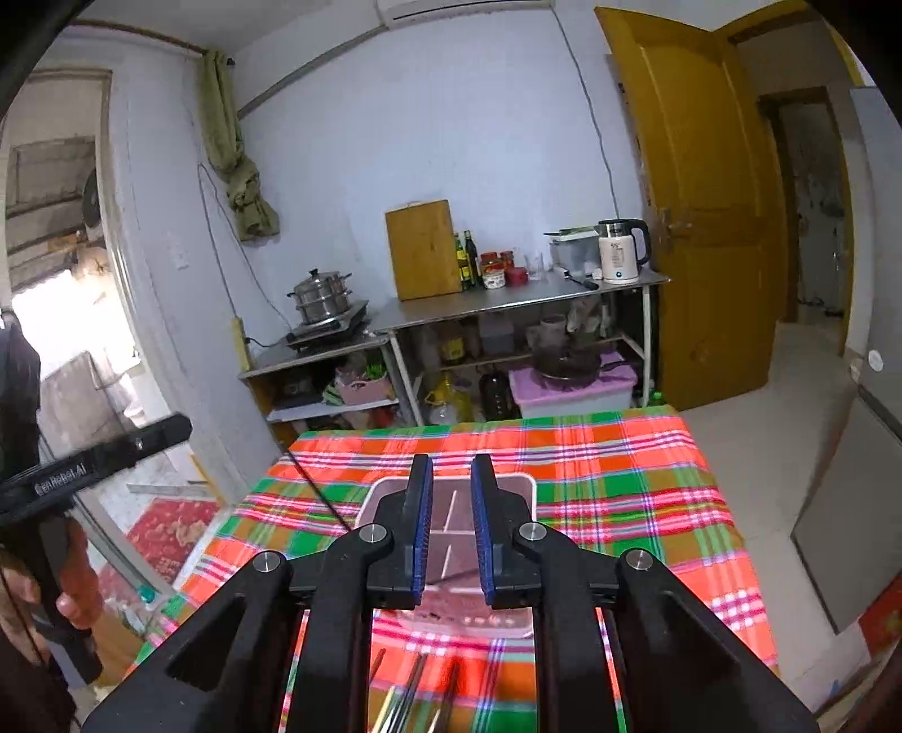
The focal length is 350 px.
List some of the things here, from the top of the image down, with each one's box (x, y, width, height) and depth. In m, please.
wooden cutting board: [385, 200, 77, 101], 1.524 m
white electric kettle: [595, 219, 56, 64], 1.111 m
clear plastic container: [550, 229, 51, 48], 1.327 m
clear plastic container: [479, 312, 36, 44], 1.591 m
black frying pan: [532, 344, 94, 47], 1.364 m
pink storage box: [509, 351, 128, 67], 1.303 m
pink plastic basket: [335, 374, 60, 31], 1.394 m
clear plastic container: [355, 473, 181, 165], 0.242 m

